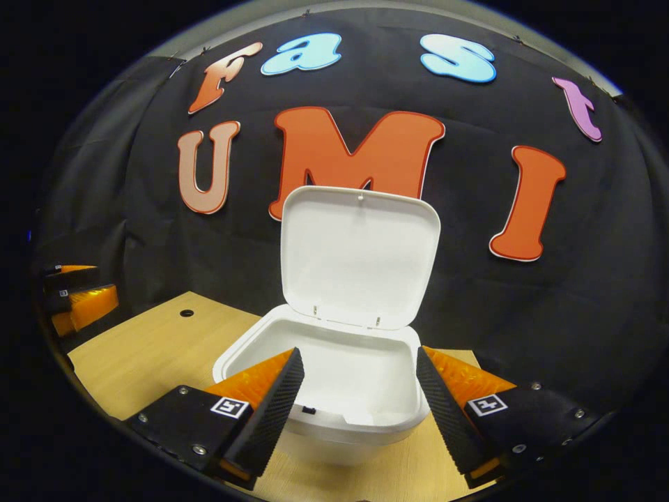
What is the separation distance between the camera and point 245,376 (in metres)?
0.100

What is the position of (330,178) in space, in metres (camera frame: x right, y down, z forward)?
(-0.010, -0.166, 0.431)

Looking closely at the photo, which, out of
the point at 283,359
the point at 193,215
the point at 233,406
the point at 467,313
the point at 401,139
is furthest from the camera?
the point at 193,215

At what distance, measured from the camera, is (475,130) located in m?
0.312

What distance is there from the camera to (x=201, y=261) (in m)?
0.683

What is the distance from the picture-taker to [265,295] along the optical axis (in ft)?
2.092

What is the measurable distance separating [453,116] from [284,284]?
18.24 inches

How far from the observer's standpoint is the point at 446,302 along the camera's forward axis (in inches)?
19.35

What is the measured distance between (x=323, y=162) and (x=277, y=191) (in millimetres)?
133

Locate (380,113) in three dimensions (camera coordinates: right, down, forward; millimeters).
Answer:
(82, -309, 354)

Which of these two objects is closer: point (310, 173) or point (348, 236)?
point (348, 236)

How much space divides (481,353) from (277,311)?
0.650m

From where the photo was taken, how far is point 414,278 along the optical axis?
263 millimetres

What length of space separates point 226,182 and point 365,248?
45.8 cm

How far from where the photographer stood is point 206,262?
674mm

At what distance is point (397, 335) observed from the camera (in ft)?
0.916

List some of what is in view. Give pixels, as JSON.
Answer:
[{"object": "bin", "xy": [334, 373]}]

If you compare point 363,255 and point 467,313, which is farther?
point 467,313
